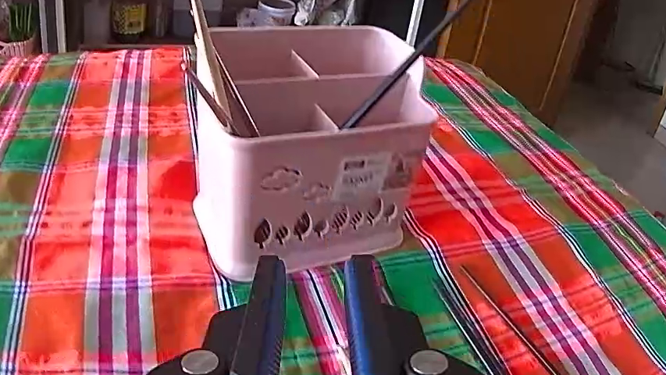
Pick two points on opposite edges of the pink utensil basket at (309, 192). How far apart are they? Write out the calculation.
Real size ≈ 17.2 cm
Edges: (315, 27), (315, 266)
Size in pixels = 266 - 27 = 239 px
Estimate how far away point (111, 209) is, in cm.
34.1
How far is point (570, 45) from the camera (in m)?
1.793
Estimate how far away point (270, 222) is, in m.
0.300
